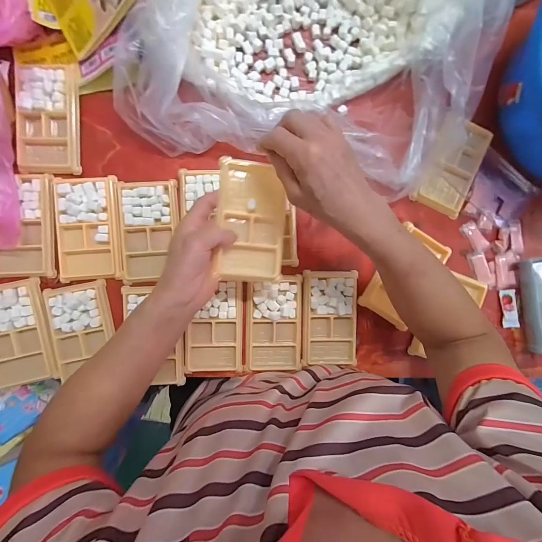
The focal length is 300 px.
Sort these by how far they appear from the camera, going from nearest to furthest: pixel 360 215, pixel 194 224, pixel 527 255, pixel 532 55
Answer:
pixel 360 215 < pixel 194 224 < pixel 532 55 < pixel 527 255

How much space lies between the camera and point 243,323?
0.427 metres

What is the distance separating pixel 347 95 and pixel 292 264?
0.255 m

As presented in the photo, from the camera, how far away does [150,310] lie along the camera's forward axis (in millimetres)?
288

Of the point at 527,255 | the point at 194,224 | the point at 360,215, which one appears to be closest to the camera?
the point at 360,215

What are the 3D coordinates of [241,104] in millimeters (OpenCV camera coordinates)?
(-39, -215, 385)

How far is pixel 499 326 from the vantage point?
1.513 ft

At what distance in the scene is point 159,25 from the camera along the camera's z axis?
1.076ft

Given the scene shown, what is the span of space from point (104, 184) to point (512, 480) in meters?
0.503

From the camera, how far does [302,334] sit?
435 mm

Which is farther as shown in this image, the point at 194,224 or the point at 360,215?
the point at 194,224

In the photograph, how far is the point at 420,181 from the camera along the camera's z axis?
1.433 ft

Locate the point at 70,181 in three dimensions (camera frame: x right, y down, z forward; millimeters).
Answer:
(-264, -118, 391)

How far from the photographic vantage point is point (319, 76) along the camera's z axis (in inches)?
16.80

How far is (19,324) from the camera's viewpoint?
38.8cm

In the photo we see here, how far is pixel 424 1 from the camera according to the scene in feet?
1.215

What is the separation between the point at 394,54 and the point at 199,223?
0.362 meters

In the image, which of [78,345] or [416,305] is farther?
[78,345]

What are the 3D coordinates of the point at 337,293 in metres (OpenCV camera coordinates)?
(0.095, 0.032, 0.428)

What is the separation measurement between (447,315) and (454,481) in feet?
0.515

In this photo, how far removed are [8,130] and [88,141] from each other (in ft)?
0.273

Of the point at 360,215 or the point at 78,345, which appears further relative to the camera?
the point at 78,345

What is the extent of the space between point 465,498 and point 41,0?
656mm
